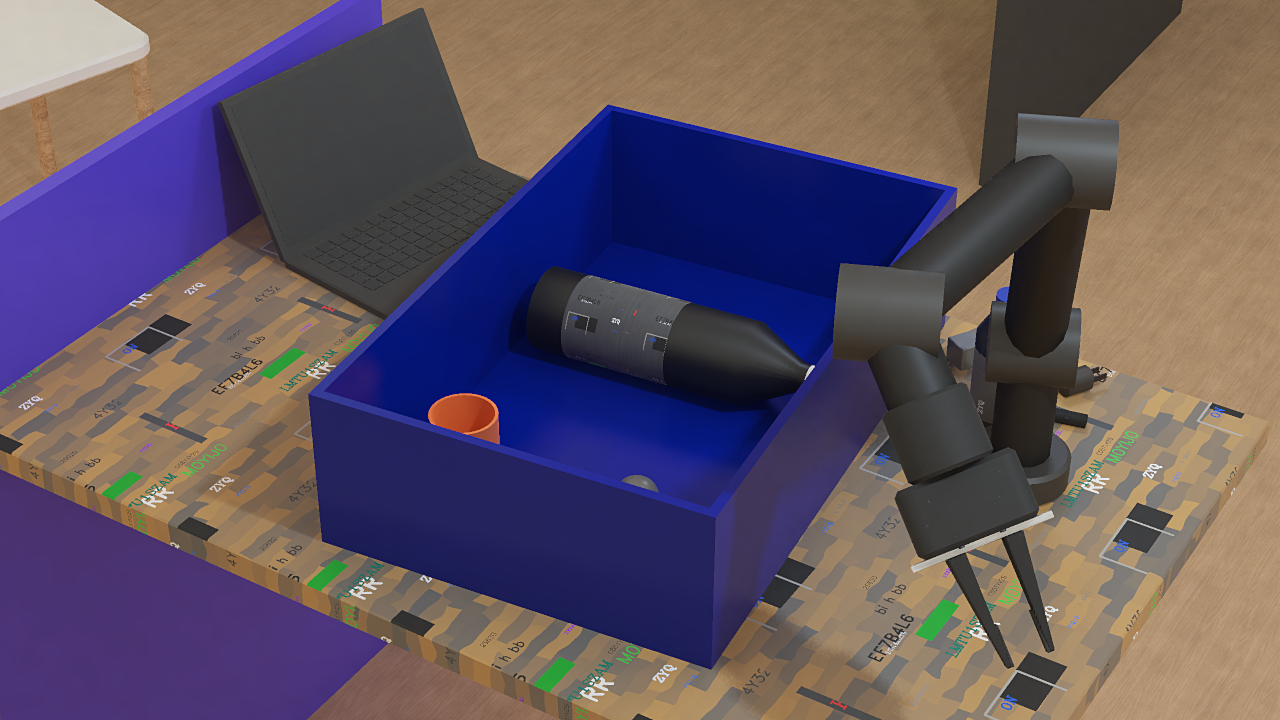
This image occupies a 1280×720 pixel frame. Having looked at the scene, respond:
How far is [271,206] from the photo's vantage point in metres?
2.556

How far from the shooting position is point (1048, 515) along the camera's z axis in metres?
1.806

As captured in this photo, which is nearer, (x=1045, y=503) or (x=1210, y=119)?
(x=1045, y=503)

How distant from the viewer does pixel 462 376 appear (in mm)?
2351

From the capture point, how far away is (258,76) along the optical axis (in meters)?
2.587

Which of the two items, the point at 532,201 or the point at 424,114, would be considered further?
the point at 424,114

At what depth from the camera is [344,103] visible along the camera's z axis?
2.625 metres

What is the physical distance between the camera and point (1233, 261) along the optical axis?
405.0 centimetres

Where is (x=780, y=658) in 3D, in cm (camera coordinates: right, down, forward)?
(12.4, 26.3, 205.7)

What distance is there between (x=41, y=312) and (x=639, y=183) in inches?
25.60

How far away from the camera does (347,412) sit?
2079 mm

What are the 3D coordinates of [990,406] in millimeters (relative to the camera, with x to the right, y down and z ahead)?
(346, 46, 2309)

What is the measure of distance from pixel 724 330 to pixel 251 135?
0.592m

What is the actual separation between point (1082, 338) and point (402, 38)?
1577mm

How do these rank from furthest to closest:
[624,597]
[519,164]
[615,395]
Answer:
[519,164], [615,395], [624,597]

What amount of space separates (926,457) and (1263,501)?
73.14 inches

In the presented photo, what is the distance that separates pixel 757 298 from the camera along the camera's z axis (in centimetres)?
252.4
